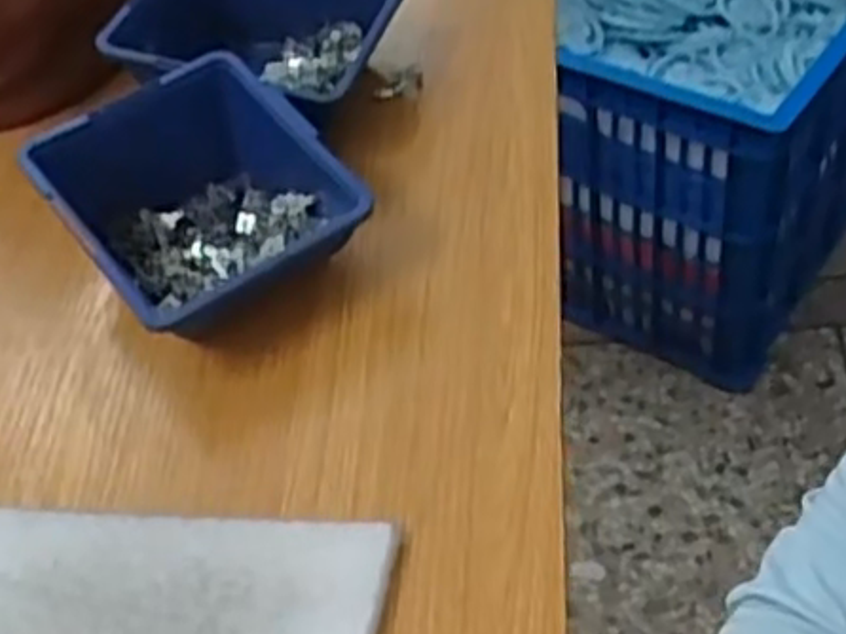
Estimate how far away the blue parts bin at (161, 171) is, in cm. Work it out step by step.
Edge pixels: (120, 96), (267, 288)
Real size ≈ 12.0 cm
Apparent size = √((267 - 120)² + (288 - 96)²) = 242 px
Focal length ≈ 1160 px
Depth = focal length · real size / apparent size = 1160 · 12.0 / 242 = 57.5 cm
